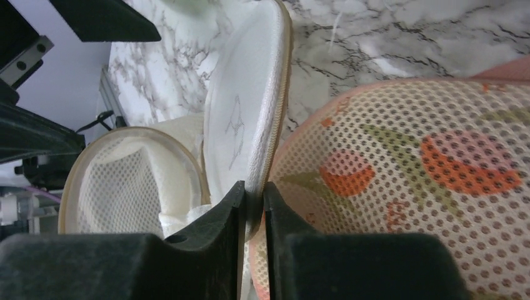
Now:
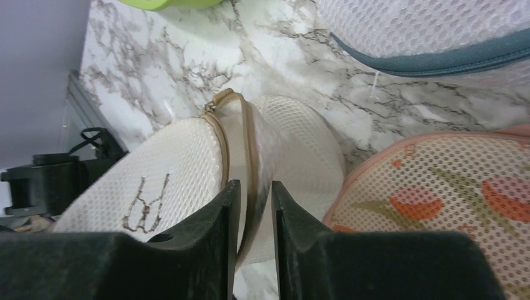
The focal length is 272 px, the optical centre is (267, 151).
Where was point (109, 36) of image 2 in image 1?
hidden
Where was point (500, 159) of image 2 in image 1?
[451, 107]
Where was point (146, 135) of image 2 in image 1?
[147, 121]
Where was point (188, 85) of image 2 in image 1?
[177, 67]
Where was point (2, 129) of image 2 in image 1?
[44, 115]
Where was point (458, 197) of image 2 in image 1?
[391, 163]
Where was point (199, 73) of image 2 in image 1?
[185, 52]
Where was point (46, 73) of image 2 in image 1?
[82, 66]
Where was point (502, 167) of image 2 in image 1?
[451, 117]
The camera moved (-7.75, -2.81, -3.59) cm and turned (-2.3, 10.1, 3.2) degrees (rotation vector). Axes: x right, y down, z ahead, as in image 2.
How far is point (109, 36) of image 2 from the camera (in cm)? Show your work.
In image 1: hidden, so can't triangulate
Estimated depth ≈ 46.9 cm
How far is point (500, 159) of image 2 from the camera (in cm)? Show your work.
In image 1: (451, 107)
Lens distortion: small
Without the rotation = (451, 107) rotated by (2.3, -10.1, -3.2) degrees = (386, 92)
Shift in x = 386 - 500 = -114 px
Pixels from centre = 386 - 267 = 119 px
Depth = (focal length · move right - pixels from centre · move ahead) / shift = (272 · (-7.75) - 119 · (-3.59)) / (-114) = (-2108 - (-427.21)) / (-114) = -1680.79 / (-114) = 14.7 cm
